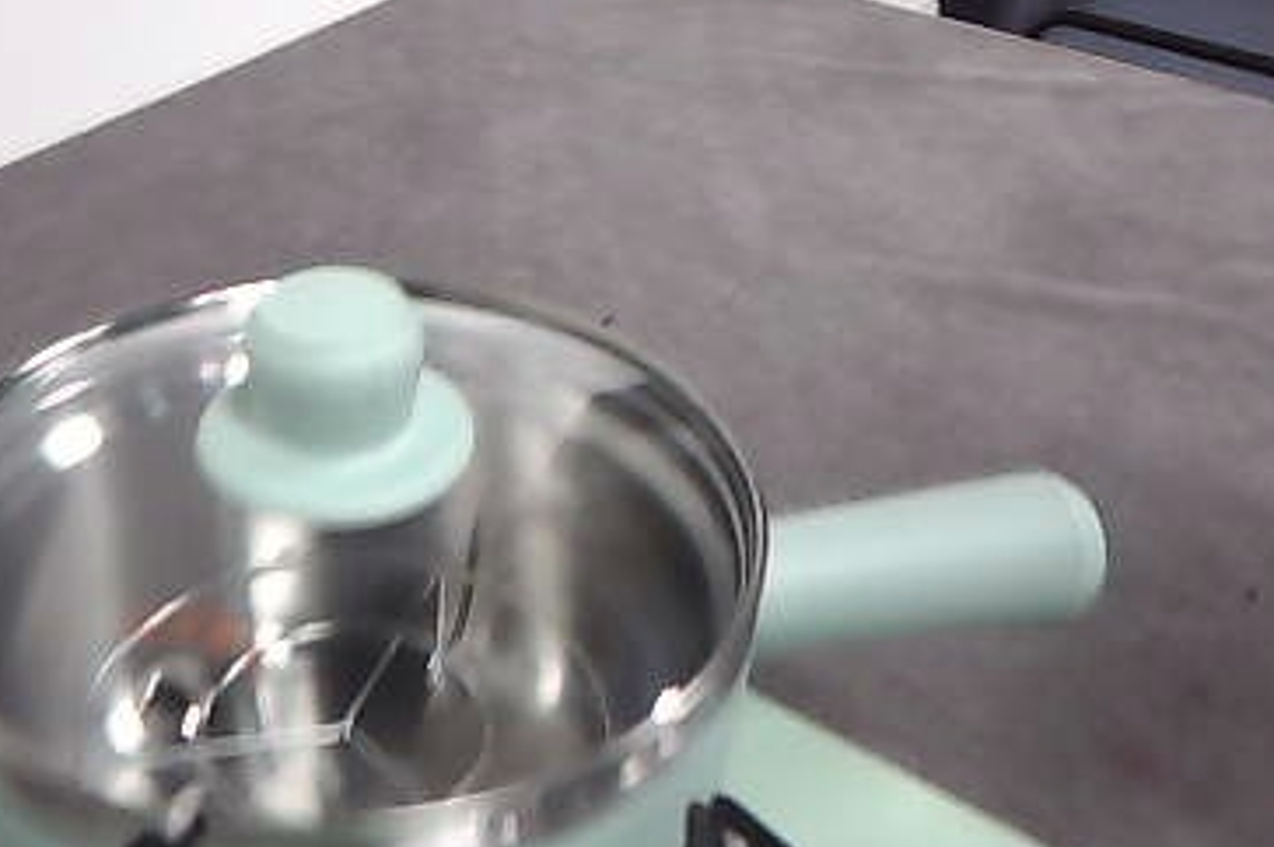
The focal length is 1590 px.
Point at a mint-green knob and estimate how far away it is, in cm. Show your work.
Position in the image: (334, 435)
Edges: (247, 358), (467, 464)
Apparent size = sqrt((467 - 247)^2 + (464 - 358)^2) = 244 px
Real size: about 4.4 cm
Distance from the camera = focal length * real size / apparent size = 1590 * 4.4 / 244 = 28.7 cm
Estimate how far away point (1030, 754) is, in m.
0.444
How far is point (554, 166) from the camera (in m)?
0.723
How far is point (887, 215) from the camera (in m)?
0.689
